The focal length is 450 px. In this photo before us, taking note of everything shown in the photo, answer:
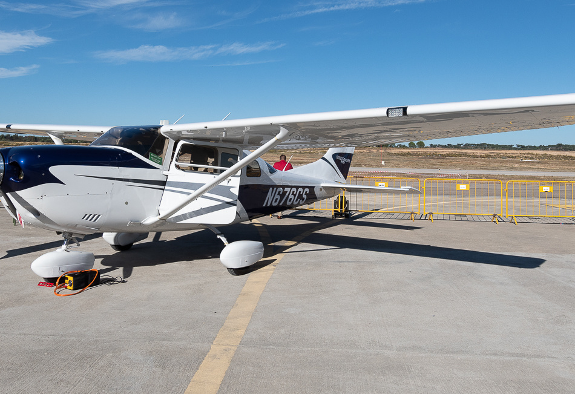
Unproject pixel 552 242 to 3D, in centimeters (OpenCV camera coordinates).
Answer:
(536, 92, 911)

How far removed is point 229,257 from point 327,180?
4.75m

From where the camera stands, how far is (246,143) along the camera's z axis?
7401mm

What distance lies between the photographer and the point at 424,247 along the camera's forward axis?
8376 millimetres

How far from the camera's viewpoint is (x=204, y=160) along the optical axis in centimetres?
696

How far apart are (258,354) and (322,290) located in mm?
1985

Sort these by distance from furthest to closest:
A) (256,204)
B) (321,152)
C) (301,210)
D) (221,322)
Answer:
(321,152) > (301,210) > (256,204) > (221,322)

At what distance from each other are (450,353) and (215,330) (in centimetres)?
207

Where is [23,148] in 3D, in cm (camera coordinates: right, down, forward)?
(-308, -56, 515)

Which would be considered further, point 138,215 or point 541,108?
point 138,215

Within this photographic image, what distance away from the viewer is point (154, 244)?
326 inches

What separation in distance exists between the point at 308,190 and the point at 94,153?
4742mm

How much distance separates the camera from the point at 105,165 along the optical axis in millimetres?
5666

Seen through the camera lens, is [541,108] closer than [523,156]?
Yes

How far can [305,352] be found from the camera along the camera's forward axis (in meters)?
3.71

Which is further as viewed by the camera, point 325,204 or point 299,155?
point 299,155

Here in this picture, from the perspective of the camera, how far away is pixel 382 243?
8725 mm

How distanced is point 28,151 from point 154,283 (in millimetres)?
2170

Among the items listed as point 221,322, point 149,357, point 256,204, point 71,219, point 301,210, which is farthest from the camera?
point 301,210

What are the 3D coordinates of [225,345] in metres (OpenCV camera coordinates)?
(-0.53, 1.27, 3.83)

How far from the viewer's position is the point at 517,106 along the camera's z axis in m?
4.56

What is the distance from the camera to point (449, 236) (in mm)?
9702

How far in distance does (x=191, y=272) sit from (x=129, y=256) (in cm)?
152
